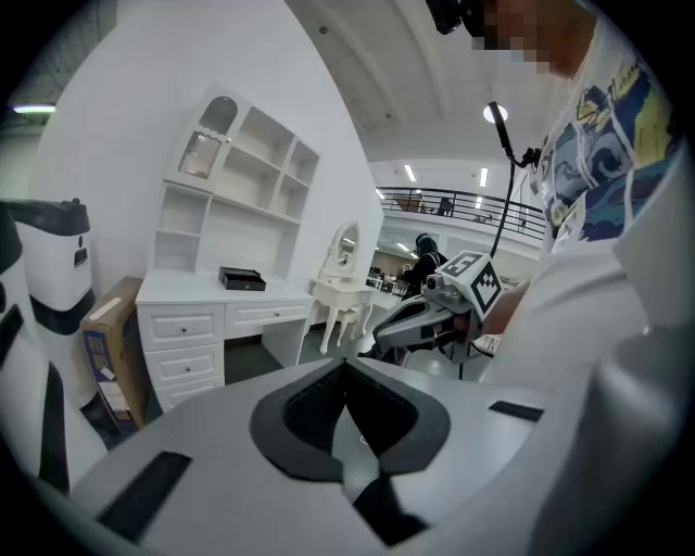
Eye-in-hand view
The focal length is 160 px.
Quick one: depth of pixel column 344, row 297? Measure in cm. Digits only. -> 182.4
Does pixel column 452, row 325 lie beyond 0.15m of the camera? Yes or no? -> yes
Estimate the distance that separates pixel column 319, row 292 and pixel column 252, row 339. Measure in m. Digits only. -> 0.892
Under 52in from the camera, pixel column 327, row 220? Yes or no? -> no
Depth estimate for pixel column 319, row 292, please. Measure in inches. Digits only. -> 73.6
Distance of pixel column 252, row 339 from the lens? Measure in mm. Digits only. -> 1507
